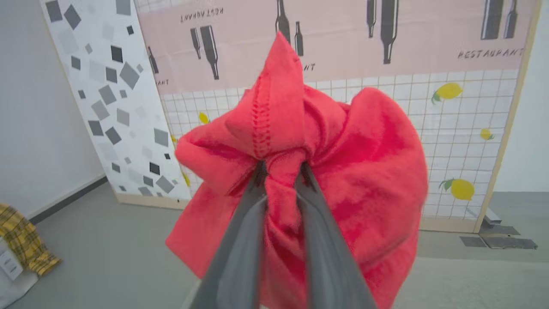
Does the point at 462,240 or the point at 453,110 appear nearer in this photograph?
the point at 453,110

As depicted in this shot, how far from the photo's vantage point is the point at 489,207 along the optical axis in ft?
2.76

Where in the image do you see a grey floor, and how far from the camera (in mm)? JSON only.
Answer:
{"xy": [99, 240], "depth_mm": 980}

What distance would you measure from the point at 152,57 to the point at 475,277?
1.08 metres

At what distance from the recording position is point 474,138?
64.8 cm

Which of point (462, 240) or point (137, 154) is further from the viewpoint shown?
point (137, 154)

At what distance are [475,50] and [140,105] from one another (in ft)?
3.98

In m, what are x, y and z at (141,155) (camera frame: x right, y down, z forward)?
(-0.649, 0.047, 1.022)

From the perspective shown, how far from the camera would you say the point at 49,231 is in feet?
3.54

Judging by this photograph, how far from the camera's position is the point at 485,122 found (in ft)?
2.05

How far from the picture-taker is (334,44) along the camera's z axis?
655 mm

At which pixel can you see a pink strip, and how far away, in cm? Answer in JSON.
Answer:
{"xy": [343, 47], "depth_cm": 65.2}

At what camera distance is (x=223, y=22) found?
705 millimetres

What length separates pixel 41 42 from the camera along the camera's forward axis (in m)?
1.12

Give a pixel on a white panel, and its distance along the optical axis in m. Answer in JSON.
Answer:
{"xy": [107, 94], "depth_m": 0.930}

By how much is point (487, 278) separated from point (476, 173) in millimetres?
554

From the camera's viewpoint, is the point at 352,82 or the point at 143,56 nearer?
the point at 352,82

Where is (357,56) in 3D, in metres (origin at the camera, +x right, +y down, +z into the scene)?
(0.263, -0.281, 0.652)

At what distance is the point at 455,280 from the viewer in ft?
0.96

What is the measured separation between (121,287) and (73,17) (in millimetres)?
1103

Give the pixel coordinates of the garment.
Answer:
(364, 163)
